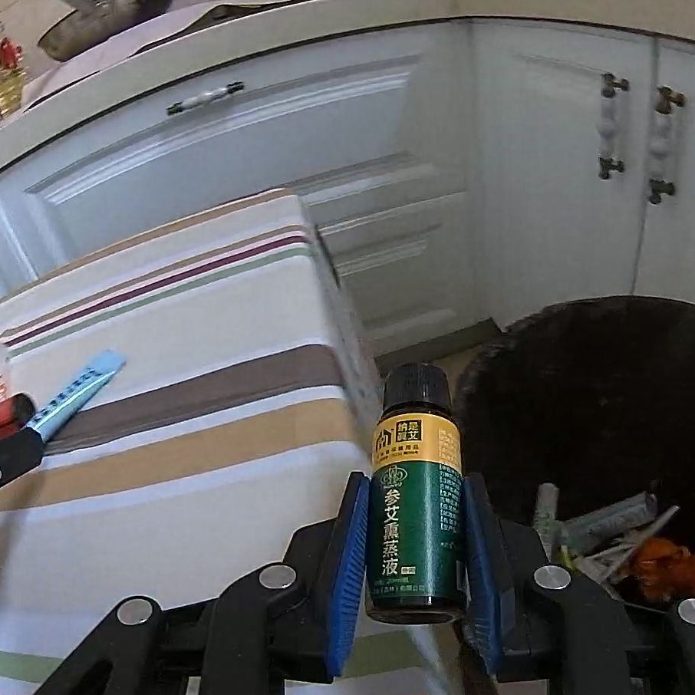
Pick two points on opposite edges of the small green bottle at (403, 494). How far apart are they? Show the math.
Real size: about 2.2 cm
Edge pixels: (370, 494), (461, 494)
Size in pixels = 461 - 370 = 91 px
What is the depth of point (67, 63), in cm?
53.8
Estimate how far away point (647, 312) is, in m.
0.320
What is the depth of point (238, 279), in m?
0.280
